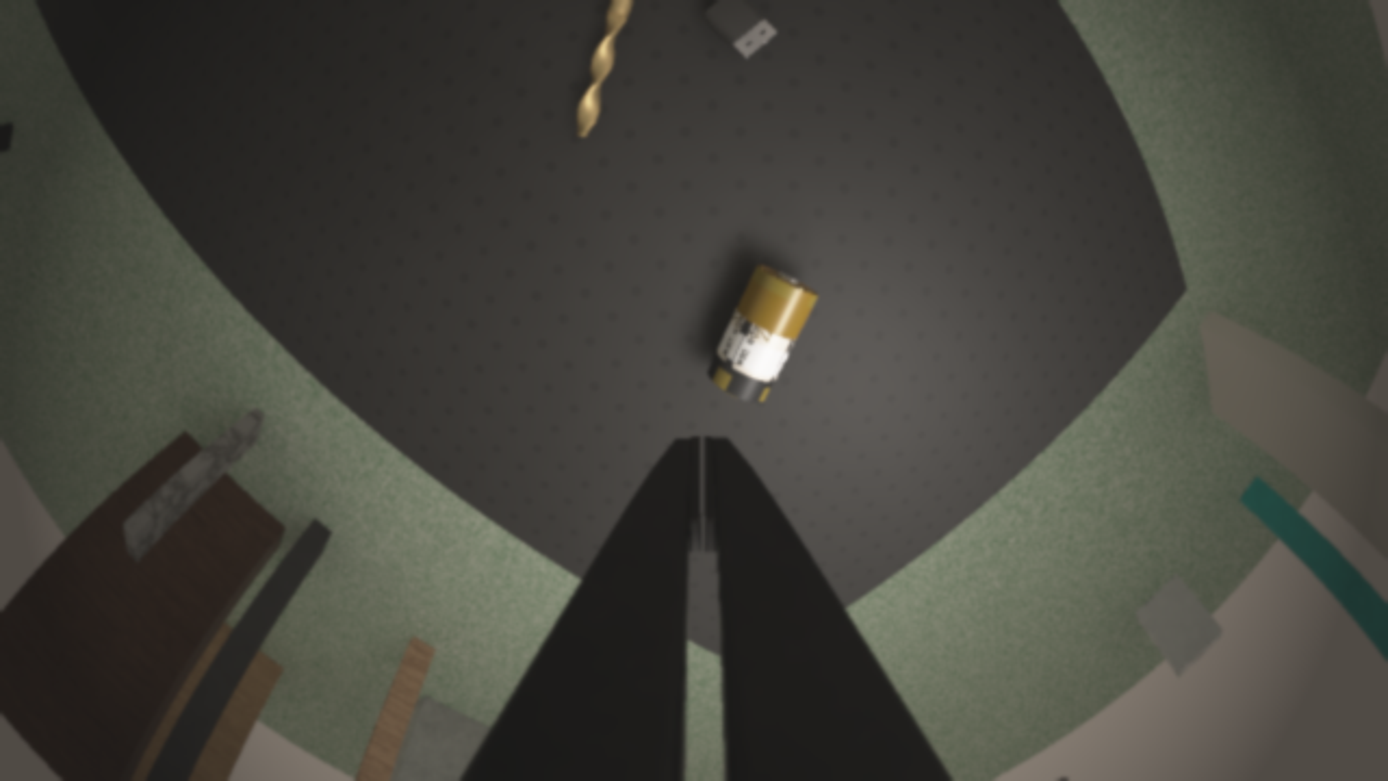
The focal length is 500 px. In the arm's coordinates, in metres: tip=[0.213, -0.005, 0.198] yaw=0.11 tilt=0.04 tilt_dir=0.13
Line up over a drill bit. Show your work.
Drill bit: at (601, 66)
Where the gripper would land: (689, 305)
Offset right in the picture ≈ -0.039 m
Offset up in the picture ≈ 0.123 m
Picture right, in the arm's axes = (cos(yaw), sin(yaw)) = (cos(0.11), sin(0.11)) = (0.994, 0.110)
Picture up, in the arm's axes = (-sin(yaw), cos(yaw)) = (-0.110, 0.994)
Move = offset right × picture right + offset up × picture up = -0.039 × (0.994, 0.110) + 0.123 × (-0.110, 0.994) = (-0.052, 0.118) m
Goal = tip + move = (0.213, -0.005) + (-0.052, 0.118) = (0.161, 0.113) m
Distance to move = √((-0.052)² + 0.118²) = 0.129 m
Lined up already (within 0.02 m)? 0.129 ≥ 0.02, so no
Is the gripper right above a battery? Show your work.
Battery: at (762, 335)
Where the gripper would land: (689, 305)
Offset right in the picture ≈ 0.033 m
Offset up in the picture ≈ -0.006 m
Picture right, in the arm's axes = (cos(yaw), sin(yaw)) = (cos(0.11), sin(0.11)) = (0.994, 0.110)
Picture up, in the arm's axes = (-sin(yaw), cos(yaw)) = (-0.110, 0.994)
Move = offset right × picture right + offset up × picture up = 0.033 × (0.994, 0.110) + (-0.006) × (-0.110, 0.994) = (0.033, -0.002) m
Goal = tip + move = (0.213, -0.005) + (0.033, -0.002) = (0.246, -0.007) m
Distance to move = √(0.033² + (-0.002)²) = 0.033 m
Lined up (within 0.02 m)? 0.033 ≥ 0.02, so no
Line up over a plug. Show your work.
Plug: at (738, 24)
Where the gripper would land: (689, 305)
Offset right in the picture ≈ 0.025 m
Offset up in the picture ≈ 0.142 m
Picture right, in the arm's axes = (cos(yaw), sin(yaw)) = (cos(0.11), sin(0.11)) = (0.994, 0.110)
Picture up, in the arm's axes = (-sin(yaw), cos(yaw)) = (-0.110, 0.994)
Move = offset right × picture right + offset up × picture up = 0.025 × (0.994, 0.110) + 0.142 × (-0.110, 0.994) = (0.009, 0.144) m
Goal = tip + move = (0.213, -0.005) + (0.009, 0.144) = (0.222, 0.139) m
Distance to move = √(0.009² + 0.144²) = 0.144 m
Lined up already (within 0.02 m)? 0.144 ≥ 0.02, so no
